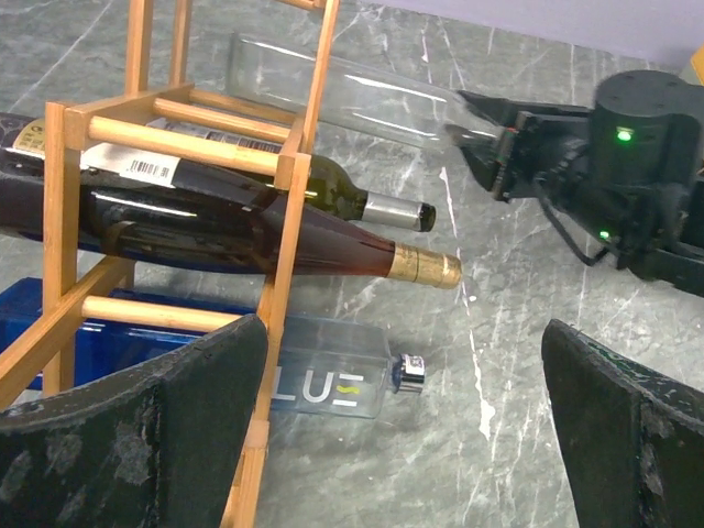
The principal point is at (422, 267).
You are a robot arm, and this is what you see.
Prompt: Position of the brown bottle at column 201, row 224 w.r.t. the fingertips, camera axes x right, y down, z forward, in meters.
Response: -0.138, -0.045, 0.160

